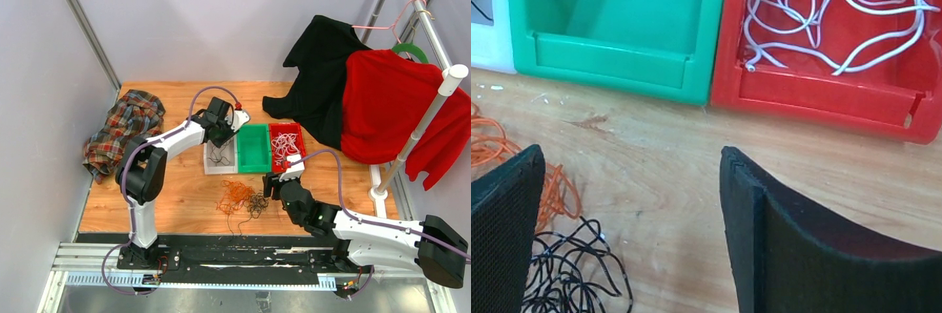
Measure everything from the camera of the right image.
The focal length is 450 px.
The axial distance from the jaws to the red bin @ (840, 92) is 76 millimeters.
Relative to my fingers, the red bin @ (840, 92) is on my right.
